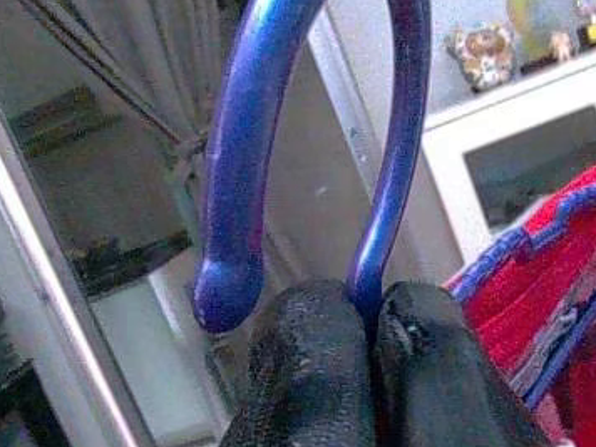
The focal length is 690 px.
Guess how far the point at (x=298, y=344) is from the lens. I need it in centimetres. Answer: Depth: 7.4 cm.
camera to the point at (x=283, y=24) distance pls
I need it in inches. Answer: Depth: 2.7 in.
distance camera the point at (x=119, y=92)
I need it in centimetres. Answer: It's about 155.2 cm away.
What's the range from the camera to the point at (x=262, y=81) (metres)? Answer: 0.069 m, roughly.
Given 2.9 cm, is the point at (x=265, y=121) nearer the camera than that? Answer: No.
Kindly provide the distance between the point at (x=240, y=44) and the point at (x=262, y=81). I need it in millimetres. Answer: 5 mm
